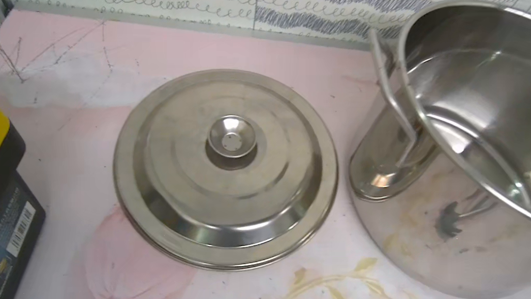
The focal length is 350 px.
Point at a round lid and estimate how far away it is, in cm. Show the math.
Pixel: (225, 159)
Endpoints: (114, 169), (337, 169)
Span in the image = 337 - 114 = 223 px
Actual span ≈ 26.1 cm
Distance from the camera = focal length · actual span / span in the image = 350 · 26.1 / 223 = 41.0 cm
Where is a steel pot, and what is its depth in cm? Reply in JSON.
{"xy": [521, 165], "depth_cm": 45.6}
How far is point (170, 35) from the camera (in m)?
0.527
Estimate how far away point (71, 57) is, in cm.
47.1
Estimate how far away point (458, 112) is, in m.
0.488
